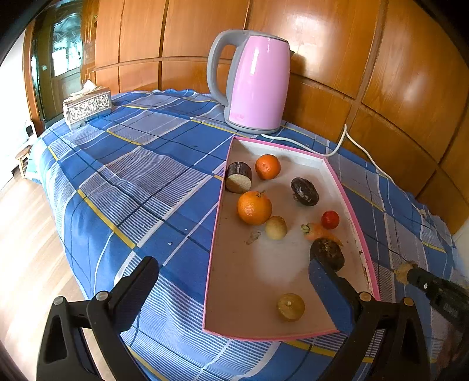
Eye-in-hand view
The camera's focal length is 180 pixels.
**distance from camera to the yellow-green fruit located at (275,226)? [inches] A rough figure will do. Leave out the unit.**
7

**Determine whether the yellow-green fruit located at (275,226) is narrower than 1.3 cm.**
no

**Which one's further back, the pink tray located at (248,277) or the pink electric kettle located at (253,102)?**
pink electric kettle

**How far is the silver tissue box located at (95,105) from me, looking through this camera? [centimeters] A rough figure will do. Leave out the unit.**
37

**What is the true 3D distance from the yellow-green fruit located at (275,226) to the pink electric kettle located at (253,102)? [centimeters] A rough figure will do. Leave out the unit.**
28

